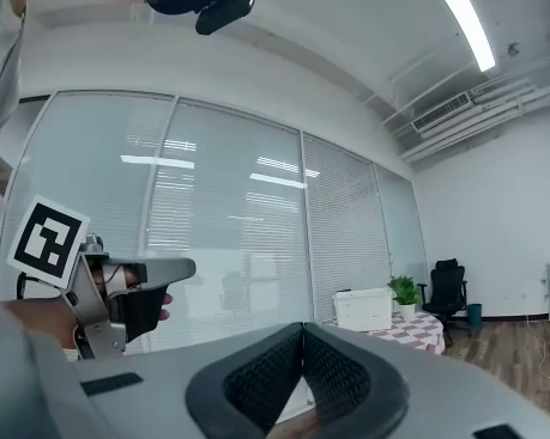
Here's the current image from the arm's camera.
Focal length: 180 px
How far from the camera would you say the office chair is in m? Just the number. 1.7
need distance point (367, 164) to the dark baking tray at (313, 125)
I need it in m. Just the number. Not in frame.
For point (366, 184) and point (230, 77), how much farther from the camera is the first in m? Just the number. 0.4
